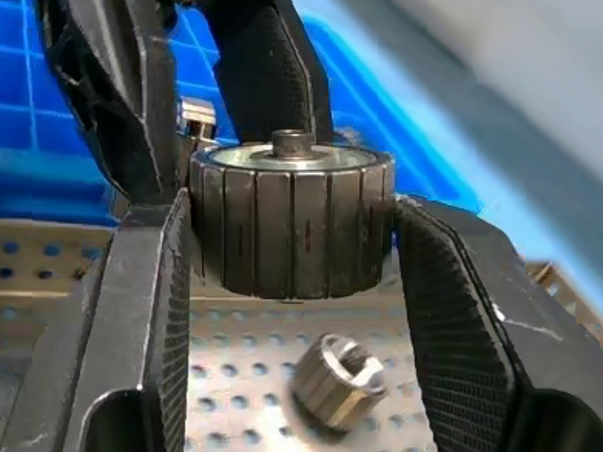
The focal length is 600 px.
Which lies at the greater depth: the ribbed silver metal roller near (338, 381) or the ribbed silver-grey metal roller near (289, 212)?
the ribbed silver metal roller
How wide is the ribbed silver metal roller near (338, 381), so I know how far to open the claw in centimeters?
3.3 cm
